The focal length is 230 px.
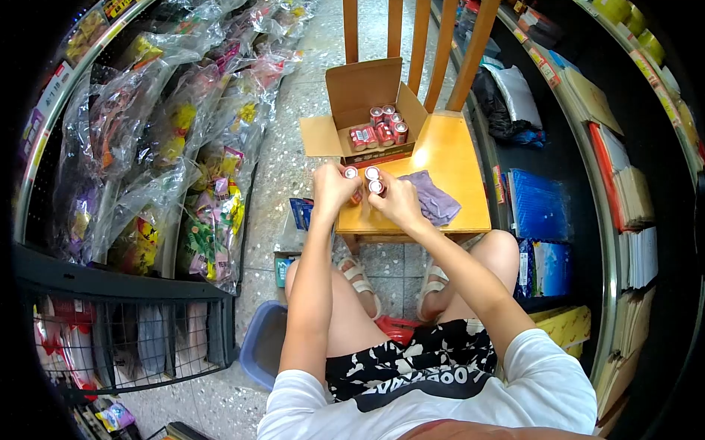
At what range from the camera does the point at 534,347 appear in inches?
7.17

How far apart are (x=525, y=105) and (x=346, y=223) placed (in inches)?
34.73

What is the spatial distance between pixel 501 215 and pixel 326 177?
0.726m

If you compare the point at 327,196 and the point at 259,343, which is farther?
the point at 259,343

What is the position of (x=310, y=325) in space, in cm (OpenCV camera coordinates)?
(-6.7, 16.7, 33.5)

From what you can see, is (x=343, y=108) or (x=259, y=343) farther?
(x=259, y=343)

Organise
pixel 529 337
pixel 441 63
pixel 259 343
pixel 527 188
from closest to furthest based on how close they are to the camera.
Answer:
1. pixel 529 337
2. pixel 441 63
3. pixel 527 188
4. pixel 259 343

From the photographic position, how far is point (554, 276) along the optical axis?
579 mm

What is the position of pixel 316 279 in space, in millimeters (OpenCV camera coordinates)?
(-58, 95, 358)

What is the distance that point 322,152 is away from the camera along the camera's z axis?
47.6 cm

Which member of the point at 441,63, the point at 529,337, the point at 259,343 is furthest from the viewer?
the point at 259,343

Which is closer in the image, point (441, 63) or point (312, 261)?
point (312, 261)

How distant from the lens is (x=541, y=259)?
23.62 inches

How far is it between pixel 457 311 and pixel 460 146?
1.438 feet

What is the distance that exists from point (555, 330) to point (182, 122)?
1.401 m

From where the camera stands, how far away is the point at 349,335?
41.8 centimetres

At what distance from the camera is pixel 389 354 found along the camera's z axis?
1.522 feet

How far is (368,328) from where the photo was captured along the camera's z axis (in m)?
0.469

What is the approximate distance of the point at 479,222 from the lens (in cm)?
49.3

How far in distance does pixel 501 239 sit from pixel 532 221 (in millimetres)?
376

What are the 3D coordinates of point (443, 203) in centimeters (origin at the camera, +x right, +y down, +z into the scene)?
(20.5, -3.8, 49.2)

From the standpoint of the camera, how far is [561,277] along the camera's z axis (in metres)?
0.574

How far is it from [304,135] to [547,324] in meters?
0.885
